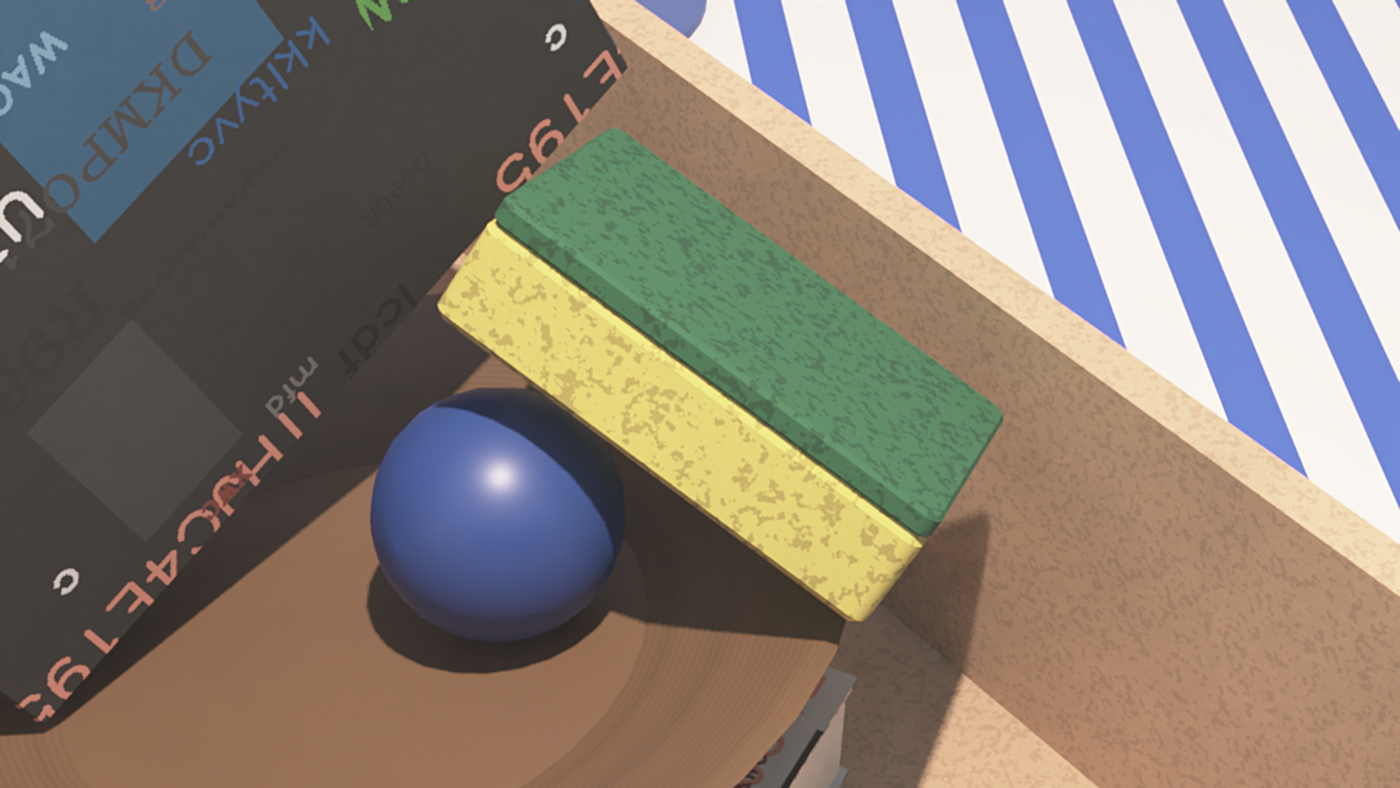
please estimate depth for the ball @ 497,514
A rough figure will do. about 58 cm
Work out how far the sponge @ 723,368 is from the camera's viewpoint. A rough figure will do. about 55 cm
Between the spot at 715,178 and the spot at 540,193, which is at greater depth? the spot at 715,178
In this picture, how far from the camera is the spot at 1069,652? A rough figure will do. about 65 cm
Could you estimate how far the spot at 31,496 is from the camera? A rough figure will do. about 57 cm
